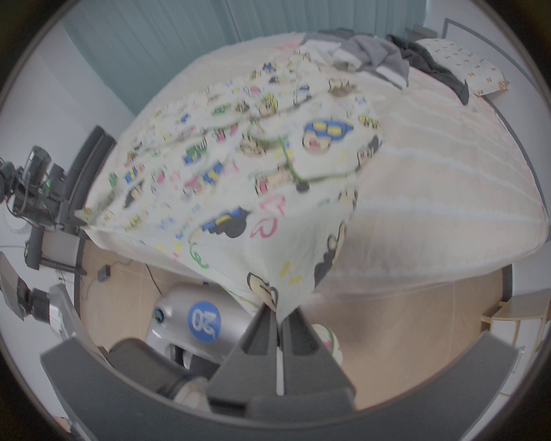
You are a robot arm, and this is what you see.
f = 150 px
Tell me how far into the scene the spot at pixel (194,163) sits, measured from the camera. Report lengths in cm. Number only.
19.9
What's the depth of the spot at pixel (241,175) in this frame? Report lengths in cm. Number only.
16.6
Say the depth of the spot at pixel (327,101). Report lengths in cm. Number only.
18.5
Does the gap between the lens and the spot at pixel (400,281) exceed 30 centimetres?
No
In this picture, how far from the camera is the spot at pixel (184,297)? Report lengths in cm. Number only.
32.8
What's the range from the camera to the spot at pixel (153,125)? Report lengths in cm. Number only.
31.5
Guess how far the spot at pixel (389,126) is from the lens. Report lengths in cm. Number only.
16.5
